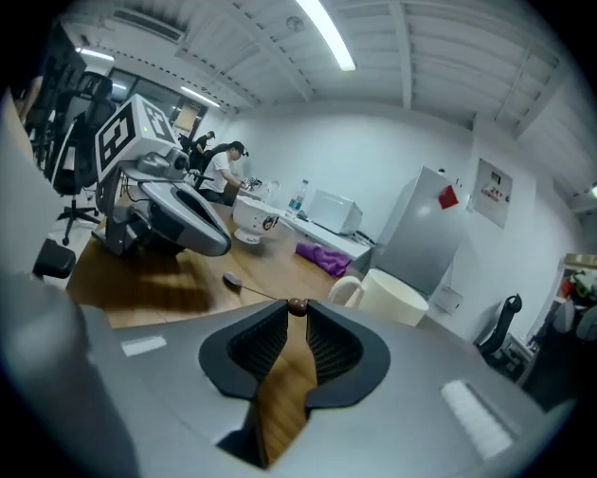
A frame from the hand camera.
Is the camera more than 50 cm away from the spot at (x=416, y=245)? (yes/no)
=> Yes
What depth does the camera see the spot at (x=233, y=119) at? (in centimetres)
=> 316
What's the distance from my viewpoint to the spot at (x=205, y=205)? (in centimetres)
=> 16
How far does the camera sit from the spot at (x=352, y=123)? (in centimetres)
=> 160
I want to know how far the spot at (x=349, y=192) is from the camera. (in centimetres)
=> 163
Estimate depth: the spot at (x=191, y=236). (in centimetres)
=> 12
